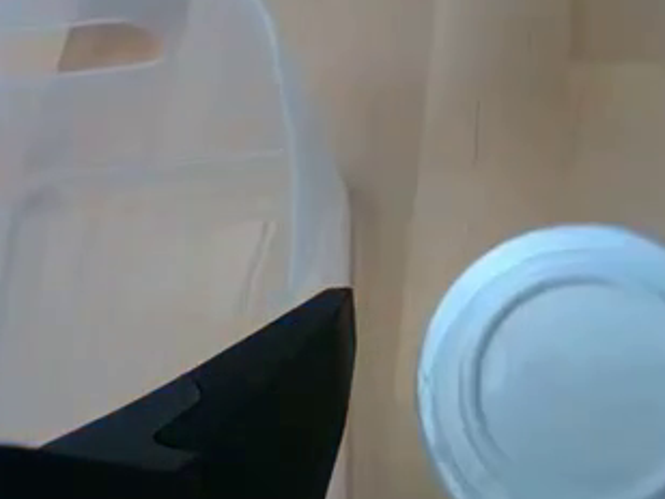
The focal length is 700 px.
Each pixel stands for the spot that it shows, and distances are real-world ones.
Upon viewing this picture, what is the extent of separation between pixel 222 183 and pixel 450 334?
15.4 centimetres

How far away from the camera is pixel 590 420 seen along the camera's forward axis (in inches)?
3.34

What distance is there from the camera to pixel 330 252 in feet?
0.713

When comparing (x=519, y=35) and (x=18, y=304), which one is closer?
(x=519, y=35)

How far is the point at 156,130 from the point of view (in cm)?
25.0

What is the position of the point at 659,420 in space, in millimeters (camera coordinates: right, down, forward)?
(40, 21, 82)

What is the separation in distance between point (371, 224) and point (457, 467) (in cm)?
13.0

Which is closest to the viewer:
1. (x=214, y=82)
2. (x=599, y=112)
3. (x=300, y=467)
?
(x=300, y=467)

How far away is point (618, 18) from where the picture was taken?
0.208 metres

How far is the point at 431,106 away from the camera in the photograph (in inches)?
8.66

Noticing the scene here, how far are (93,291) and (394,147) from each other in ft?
0.348

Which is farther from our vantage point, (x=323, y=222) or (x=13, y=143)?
(x=13, y=143)

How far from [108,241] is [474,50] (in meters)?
0.135

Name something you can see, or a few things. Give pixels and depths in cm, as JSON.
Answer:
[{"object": "white cap", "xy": [592, 394], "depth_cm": 8.6}]

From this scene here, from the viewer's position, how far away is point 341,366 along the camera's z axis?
0.099m

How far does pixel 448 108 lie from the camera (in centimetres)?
21.8

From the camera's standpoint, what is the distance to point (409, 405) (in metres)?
0.197

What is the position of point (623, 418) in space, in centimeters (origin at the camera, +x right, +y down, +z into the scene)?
(3.6, 2.1, 8.4)
